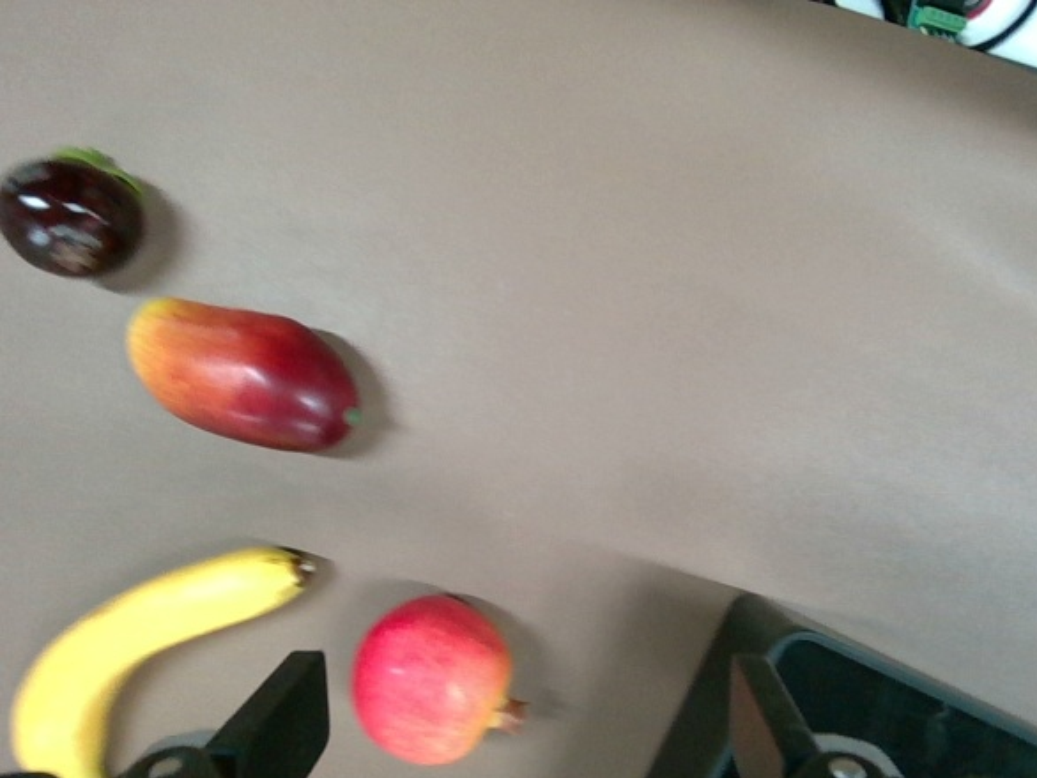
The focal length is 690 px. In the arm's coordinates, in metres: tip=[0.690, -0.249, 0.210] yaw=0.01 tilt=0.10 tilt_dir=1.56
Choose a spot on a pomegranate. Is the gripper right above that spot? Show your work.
Pomegranate: pixel (430, 679)
Going straight down, the gripper lands at: (554, 547)
Offset right in the image ≈ -0.056 m
Offset up in the image ≈ -0.048 m
Image right, in the arm's axes = (cos(yaw), sin(yaw)) = (cos(0.01), sin(0.01)) = (1.000, 0.010)
Image up, in the arm's axes = (-sin(yaw), cos(yaw)) = (-0.010, 1.000)
Move = offset right × image right + offset up × image up = -0.056 × (1.000, 0.010) + (-0.048) × (-0.010, 1.000) = (-0.056, -0.049) m
New position = tip + move = (0.690, -0.249) + (-0.056, -0.049) = (0.634, -0.298) m
Length of the move = √((-0.056)² + (-0.049)²) = 0.074 m
Lined up (within 0.02 m)? 0.074 ≥ 0.02, so no
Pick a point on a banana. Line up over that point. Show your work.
Banana: pixel (142, 646)
Going straight down, the gripper lands at: (554, 547)
Offset right in the image ≈ -0.212 m
Offset up in the image ≈ -0.042 m
Image right, in the arm's axes = (cos(yaw), sin(yaw)) = (cos(0.01), sin(0.01)) = (1.000, 0.010)
Image up, in the arm's axes = (-sin(yaw), cos(yaw)) = (-0.010, 1.000)
Move = offset right × image right + offset up × image up = -0.212 × (1.000, 0.010) + (-0.042) × (-0.010, 1.000) = (-0.212, -0.044) m
New position = tip + move = (0.690, -0.249) + (-0.212, -0.044) = (0.478, -0.293) m
Length of the move = √((-0.212)² + (-0.044)²) = 0.217 m
Lined up before moving (within 0.02 m)? 0.217 ≥ 0.02, so no
